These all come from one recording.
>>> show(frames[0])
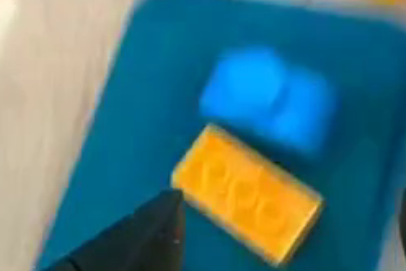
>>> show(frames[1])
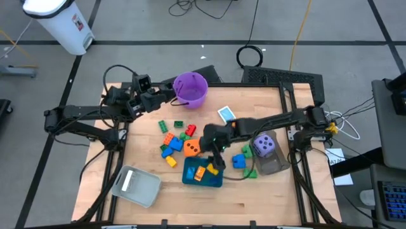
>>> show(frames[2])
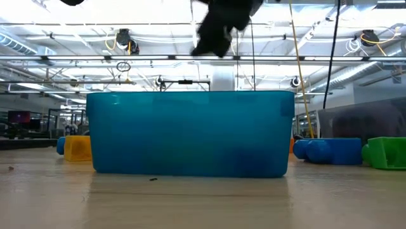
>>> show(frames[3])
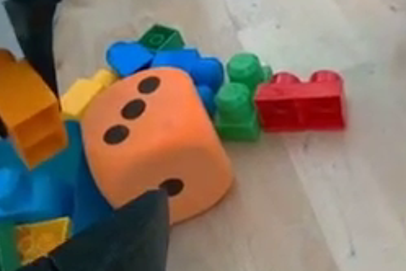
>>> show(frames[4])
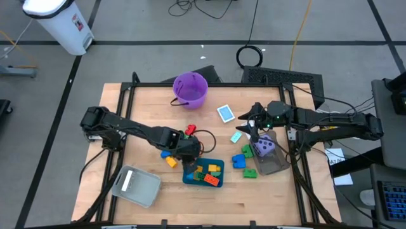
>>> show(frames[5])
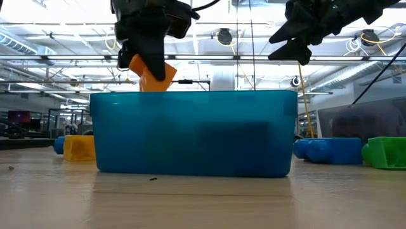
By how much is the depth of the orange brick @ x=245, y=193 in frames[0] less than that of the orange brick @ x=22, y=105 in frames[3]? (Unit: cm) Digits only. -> 6.4
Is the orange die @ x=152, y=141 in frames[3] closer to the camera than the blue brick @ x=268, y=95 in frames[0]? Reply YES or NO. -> NO.
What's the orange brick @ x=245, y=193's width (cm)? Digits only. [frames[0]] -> 3.6
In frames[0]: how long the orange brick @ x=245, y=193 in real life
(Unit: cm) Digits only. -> 6.5
